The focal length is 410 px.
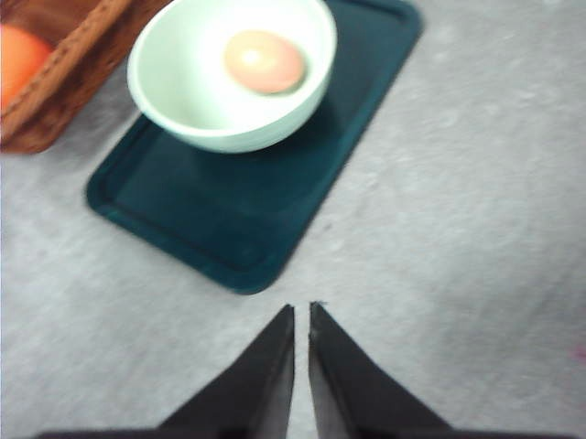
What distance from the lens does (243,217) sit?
0.284 meters

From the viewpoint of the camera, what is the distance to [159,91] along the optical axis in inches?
11.03

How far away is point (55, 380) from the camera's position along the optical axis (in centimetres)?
26.0

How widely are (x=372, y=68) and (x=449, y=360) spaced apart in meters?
0.215

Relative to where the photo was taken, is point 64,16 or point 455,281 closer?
point 455,281

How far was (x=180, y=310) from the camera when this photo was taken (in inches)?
10.50

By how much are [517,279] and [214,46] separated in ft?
0.861

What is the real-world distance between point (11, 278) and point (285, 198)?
0.202m

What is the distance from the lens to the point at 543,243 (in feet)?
0.829

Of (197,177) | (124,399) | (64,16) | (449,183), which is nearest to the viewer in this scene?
(124,399)

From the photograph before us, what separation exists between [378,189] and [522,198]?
9.0 cm

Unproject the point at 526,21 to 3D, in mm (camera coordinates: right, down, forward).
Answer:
(174, -152, 320)

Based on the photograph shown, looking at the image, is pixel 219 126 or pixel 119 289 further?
pixel 219 126

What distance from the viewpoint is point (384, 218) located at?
274 millimetres

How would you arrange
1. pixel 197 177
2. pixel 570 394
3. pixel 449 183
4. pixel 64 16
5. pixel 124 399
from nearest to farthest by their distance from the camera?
pixel 570 394 → pixel 124 399 → pixel 449 183 → pixel 197 177 → pixel 64 16

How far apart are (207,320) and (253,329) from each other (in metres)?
0.031

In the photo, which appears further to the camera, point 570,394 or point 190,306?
point 190,306

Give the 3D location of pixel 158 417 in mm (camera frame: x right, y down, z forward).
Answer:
(-83, 116, 243)

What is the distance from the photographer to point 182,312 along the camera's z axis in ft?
0.874

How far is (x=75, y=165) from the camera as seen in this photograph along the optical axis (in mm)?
327

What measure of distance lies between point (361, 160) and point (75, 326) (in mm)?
221

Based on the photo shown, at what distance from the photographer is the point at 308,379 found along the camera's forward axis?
0.240 metres

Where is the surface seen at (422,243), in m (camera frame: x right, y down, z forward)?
(0.077, 0.016, 0.263)
